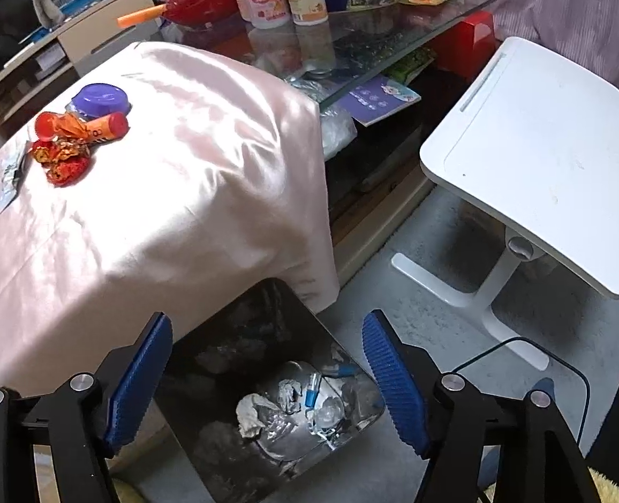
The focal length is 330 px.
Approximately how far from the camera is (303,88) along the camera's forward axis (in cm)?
29.1

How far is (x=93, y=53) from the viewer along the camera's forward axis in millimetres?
1088

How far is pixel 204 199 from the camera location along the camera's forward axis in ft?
0.763

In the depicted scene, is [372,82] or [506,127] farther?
[372,82]

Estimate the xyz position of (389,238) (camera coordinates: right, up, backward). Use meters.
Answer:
(0.156, 0.024, -0.631)

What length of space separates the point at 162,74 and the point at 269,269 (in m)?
0.294

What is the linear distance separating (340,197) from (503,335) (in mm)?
374

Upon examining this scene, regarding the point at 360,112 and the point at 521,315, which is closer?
the point at 360,112

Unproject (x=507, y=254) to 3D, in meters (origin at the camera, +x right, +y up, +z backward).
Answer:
(0.266, -0.008, -0.383)

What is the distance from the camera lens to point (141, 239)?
0.710 ft

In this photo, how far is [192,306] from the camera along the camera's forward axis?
29.5cm

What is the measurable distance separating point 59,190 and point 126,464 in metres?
0.501

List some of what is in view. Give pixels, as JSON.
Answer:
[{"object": "white laptop table", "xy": [544, 156]}, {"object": "glass table", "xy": [372, 22]}]

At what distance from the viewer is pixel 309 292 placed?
40.8 cm

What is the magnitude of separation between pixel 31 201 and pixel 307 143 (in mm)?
314

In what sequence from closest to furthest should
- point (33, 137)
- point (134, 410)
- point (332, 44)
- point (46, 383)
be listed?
1. point (134, 410)
2. point (46, 383)
3. point (332, 44)
4. point (33, 137)

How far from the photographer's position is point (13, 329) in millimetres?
185

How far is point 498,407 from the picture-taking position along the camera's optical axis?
72 millimetres
